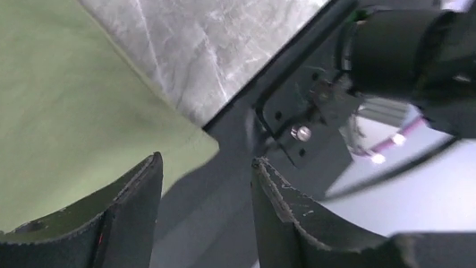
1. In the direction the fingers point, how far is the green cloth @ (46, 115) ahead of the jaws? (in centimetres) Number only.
3.3
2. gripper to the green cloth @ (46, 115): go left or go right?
left
